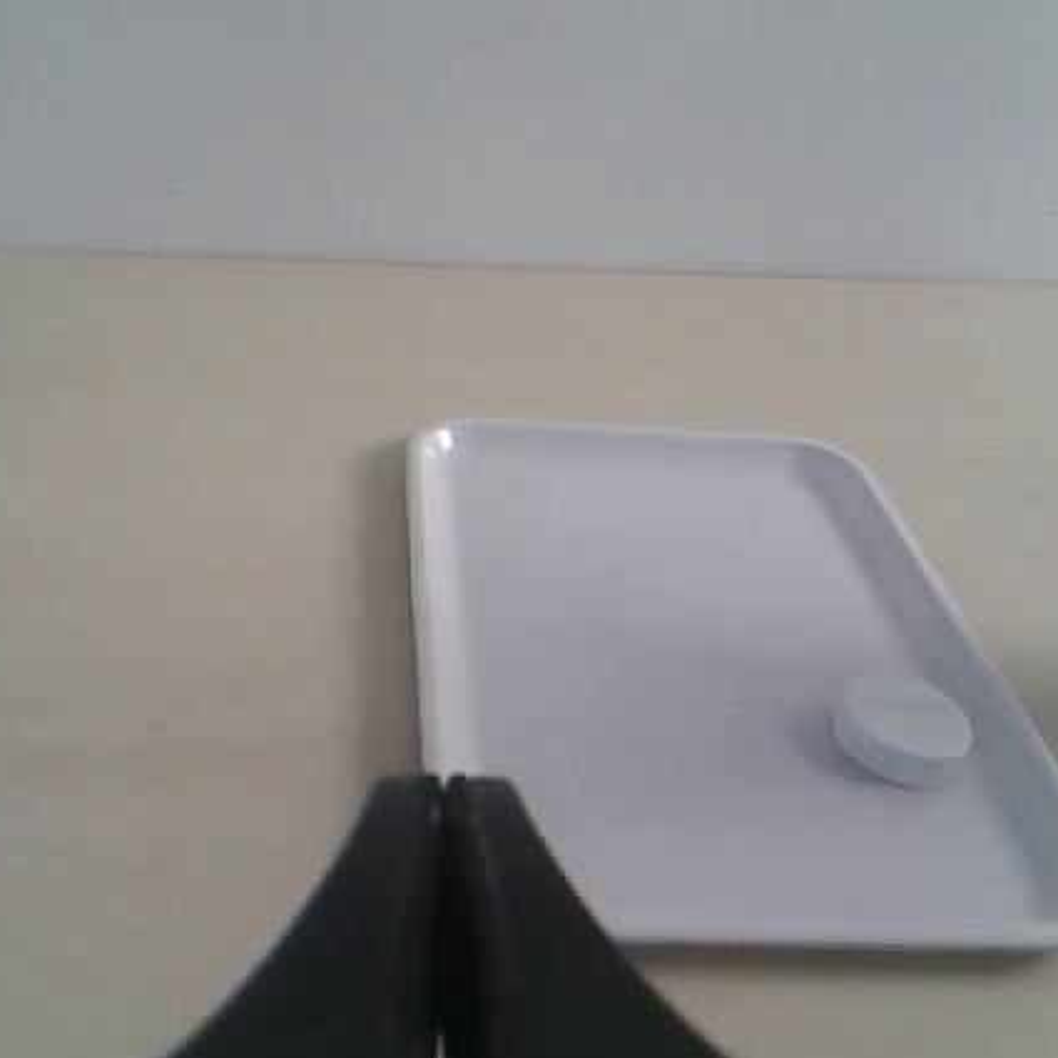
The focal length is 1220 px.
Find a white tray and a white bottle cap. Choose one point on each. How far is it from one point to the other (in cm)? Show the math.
White tray: at (648, 608), depth: about 42.7 cm
White bottle cap: at (902, 728), depth: about 37.1 cm
Gap across the image: about 7.4 cm
Depth gap = 42.7 - 37.1 = 5.6 cm
Distance = sqrt(gap across the image^2 + depth gap^2) = sqrt(7.4^2 + 5.6^2) = 9.3 cm
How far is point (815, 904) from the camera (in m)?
0.327
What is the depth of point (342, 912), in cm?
8.9
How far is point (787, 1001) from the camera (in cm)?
30.3
